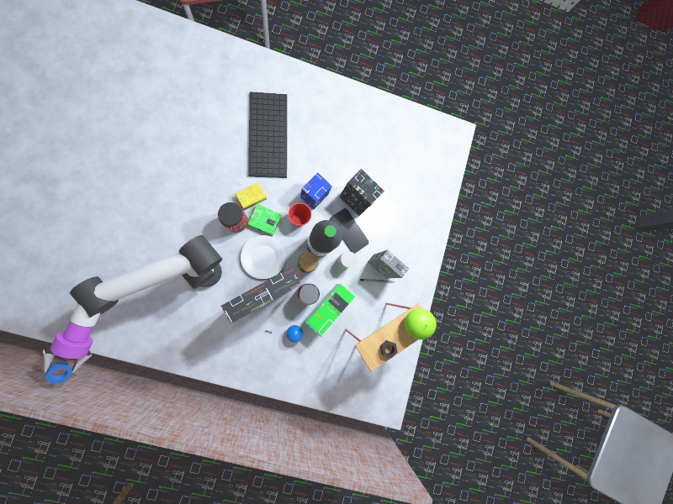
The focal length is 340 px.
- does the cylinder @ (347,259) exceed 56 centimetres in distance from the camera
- Yes.
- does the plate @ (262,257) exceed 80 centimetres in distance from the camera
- Yes.
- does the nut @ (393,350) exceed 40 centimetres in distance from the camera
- Yes.
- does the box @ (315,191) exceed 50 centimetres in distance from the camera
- Yes.
